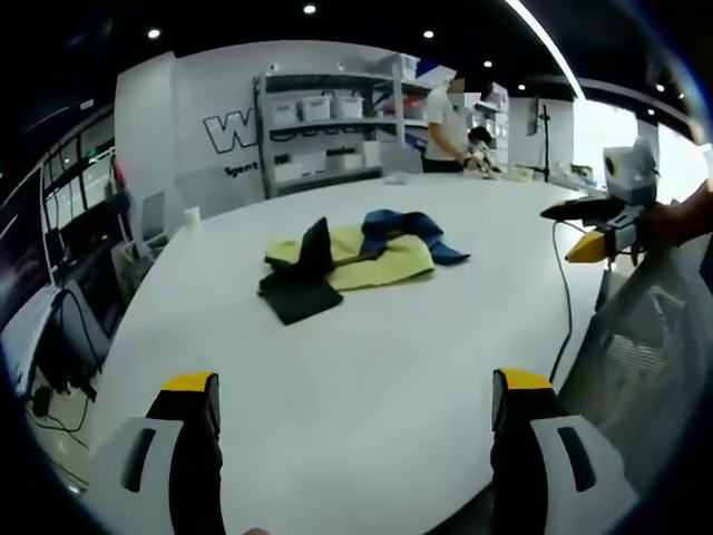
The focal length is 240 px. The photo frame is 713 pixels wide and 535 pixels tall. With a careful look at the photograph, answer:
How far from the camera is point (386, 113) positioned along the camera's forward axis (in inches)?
105.14

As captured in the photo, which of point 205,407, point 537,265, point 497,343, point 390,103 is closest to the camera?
point 205,407

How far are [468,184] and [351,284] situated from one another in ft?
3.340

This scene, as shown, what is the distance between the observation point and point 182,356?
224mm

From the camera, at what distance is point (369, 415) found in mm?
171

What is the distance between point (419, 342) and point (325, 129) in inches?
117.25

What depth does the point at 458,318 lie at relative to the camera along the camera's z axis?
0.873 ft

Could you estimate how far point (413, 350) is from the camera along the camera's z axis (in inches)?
9.07

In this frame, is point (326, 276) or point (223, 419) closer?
point (223, 419)

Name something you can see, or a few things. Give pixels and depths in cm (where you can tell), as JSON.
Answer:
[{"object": "dark cloth", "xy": [295, 292], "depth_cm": 33.0}, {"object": "flat yellow sheet", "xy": [373, 263], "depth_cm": 39.7}, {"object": "bunched blue garment", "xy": [407, 229], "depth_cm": 49.3}, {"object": "black cable", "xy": [568, 301]}, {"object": "round white table", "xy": [368, 368], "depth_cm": 21.6}]

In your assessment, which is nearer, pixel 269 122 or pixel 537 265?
pixel 537 265

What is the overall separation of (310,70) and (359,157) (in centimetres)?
112.7

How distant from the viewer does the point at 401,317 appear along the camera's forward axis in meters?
0.280

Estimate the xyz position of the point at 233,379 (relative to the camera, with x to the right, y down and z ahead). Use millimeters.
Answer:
(-134, 118, 202)

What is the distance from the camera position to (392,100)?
2.744m

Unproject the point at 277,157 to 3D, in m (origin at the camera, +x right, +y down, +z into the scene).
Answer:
(-0.958, -1.264, 2.417)

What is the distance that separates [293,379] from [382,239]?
0.299 meters

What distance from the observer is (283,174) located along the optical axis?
2.023 metres
